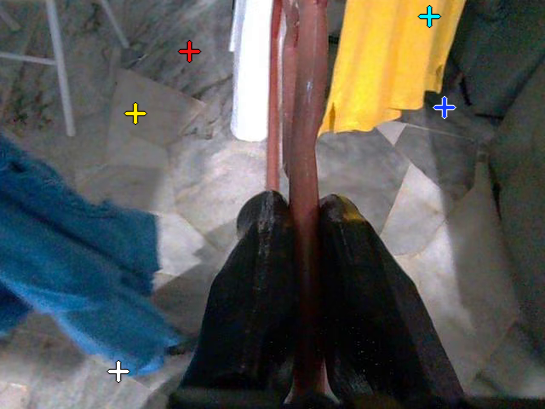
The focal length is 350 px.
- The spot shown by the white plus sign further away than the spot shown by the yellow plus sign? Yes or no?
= No
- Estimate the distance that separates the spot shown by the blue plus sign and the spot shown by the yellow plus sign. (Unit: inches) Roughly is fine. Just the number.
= 36
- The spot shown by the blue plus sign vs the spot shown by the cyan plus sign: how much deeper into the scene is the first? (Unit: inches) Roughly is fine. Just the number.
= 14
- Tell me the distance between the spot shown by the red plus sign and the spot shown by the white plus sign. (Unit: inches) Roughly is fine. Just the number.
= 38
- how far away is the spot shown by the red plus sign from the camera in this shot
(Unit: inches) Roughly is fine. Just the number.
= 45
